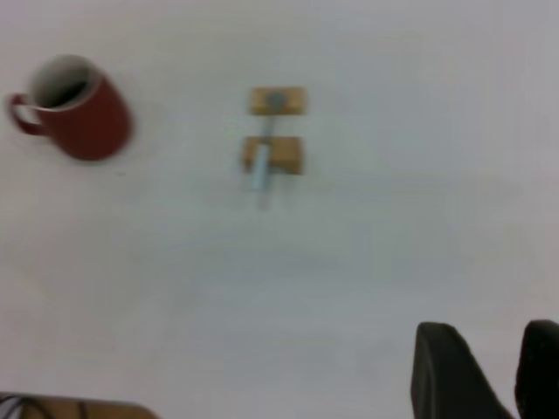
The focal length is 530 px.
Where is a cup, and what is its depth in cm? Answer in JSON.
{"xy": [83, 118], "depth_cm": 54.6}
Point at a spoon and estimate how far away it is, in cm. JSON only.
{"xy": [262, 167], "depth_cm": 53.3}
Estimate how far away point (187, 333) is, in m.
0.494
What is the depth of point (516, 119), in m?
0.569
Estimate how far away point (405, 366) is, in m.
0.457
